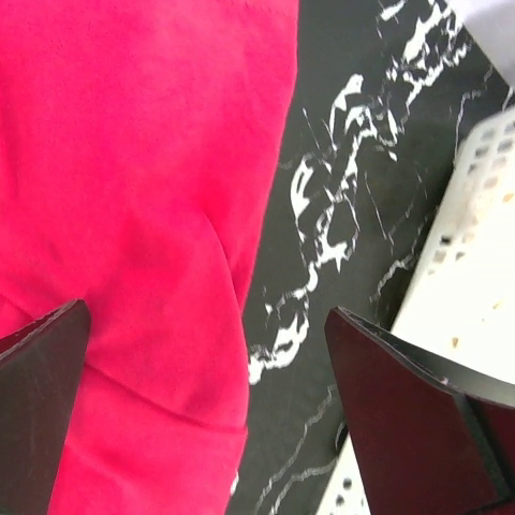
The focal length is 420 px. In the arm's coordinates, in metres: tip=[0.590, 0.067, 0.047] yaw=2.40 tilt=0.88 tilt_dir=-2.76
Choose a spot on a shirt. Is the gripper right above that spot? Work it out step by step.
Shirt: pixel (55, 161)
Where the gripper would land: (193, 312)
Gap right in the picture ≈ -0.045 m
Gap up in the picture ≈ 0.054 m
Picture right, in the arm's axes = (cos(yaw), sin(yaw)) = (cos(2.40), sin(2.40)) = (-0.737, 0.675)
Picture up, in the arm's axes = (-sin(yaw), cos(yaw)) = (-0.675, -0.737)
Move = gap right × picture right + gap up × picture up = -0.045 × (-0.737, 0.675) + 0.054 × (-0.675, -0.737) = (-0.003, -0.070) m
Target = tip + move = (0.590, 0.067) + (-0.003, -0.070) = (0.587, -0.003) m
Length of the move = √((-0.003)² + (-0.070)²) = 0.070 m
Lined up (within 0.02 m)? 0.070 ≥ 0.02, so no
